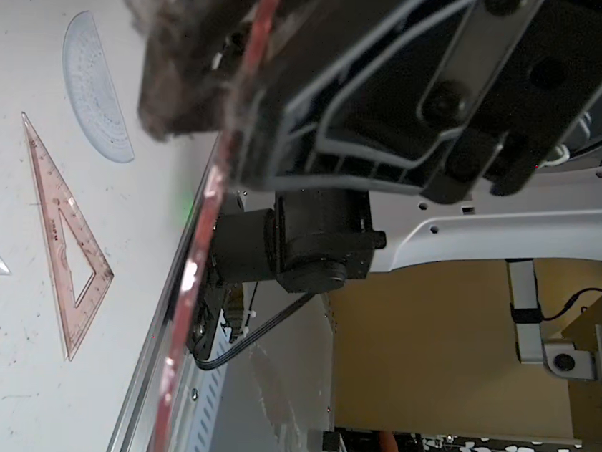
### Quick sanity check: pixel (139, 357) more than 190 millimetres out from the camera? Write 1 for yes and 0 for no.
1

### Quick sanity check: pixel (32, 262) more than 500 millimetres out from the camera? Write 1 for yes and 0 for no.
0

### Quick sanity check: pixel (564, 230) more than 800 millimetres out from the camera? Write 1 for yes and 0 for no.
0

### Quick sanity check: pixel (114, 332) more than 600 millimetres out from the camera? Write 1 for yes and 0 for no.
0

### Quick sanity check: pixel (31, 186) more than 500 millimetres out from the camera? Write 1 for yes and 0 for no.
0

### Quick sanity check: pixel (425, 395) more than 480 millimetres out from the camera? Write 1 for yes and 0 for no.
1

